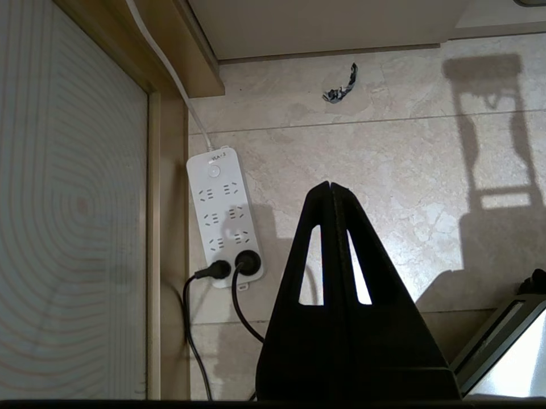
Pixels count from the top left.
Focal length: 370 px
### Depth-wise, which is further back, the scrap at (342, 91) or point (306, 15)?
The scrap at (342, 91)

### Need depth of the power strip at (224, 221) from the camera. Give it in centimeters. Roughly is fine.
59 cm

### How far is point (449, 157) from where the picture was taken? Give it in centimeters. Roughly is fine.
60 cm

